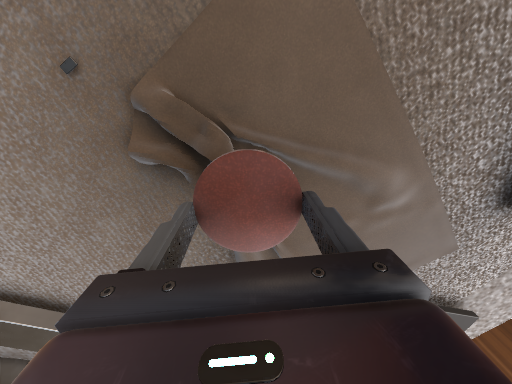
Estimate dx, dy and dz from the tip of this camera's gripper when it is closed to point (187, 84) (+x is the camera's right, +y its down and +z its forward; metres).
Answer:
(-0.060, -0.116, 0.031)

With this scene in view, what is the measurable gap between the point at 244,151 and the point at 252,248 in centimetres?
8.4

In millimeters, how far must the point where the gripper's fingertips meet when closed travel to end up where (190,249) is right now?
155

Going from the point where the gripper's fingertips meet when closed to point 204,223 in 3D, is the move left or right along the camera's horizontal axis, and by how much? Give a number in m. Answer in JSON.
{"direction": "left", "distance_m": 0.036}

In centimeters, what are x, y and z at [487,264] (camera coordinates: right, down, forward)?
(35.5, 11.1, 30.8)

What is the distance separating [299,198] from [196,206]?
0.080 meters

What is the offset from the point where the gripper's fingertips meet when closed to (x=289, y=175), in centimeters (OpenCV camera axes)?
(3.0, -2.4, -1.6)

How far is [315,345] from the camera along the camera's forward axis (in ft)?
0.154

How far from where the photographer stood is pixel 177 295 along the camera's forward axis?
0.064m

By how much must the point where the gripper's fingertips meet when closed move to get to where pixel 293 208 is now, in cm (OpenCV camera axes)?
(3.5, 0.1, -0.5)

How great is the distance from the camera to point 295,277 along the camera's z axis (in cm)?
6.6

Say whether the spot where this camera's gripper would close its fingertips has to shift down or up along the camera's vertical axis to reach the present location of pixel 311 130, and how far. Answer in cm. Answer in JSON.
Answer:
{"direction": "up", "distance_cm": 7.8}

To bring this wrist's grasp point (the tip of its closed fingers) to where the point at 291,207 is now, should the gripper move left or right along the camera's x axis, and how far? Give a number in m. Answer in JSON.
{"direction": "right", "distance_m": 0.034}

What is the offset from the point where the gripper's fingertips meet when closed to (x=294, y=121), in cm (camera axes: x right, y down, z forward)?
(4.6, -8.7, 4.8)

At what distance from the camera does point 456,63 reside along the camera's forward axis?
196 millimetres

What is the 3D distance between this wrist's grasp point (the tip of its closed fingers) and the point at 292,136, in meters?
0.101

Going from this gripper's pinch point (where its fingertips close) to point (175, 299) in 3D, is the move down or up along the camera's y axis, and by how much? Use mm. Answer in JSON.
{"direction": "down", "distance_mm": 21}

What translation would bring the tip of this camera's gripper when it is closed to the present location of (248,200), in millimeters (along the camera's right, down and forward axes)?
(0, -6, -9)

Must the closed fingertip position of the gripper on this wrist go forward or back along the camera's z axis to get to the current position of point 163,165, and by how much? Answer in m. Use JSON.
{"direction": "forward", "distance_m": 0.063}

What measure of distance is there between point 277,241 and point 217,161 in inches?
3.29
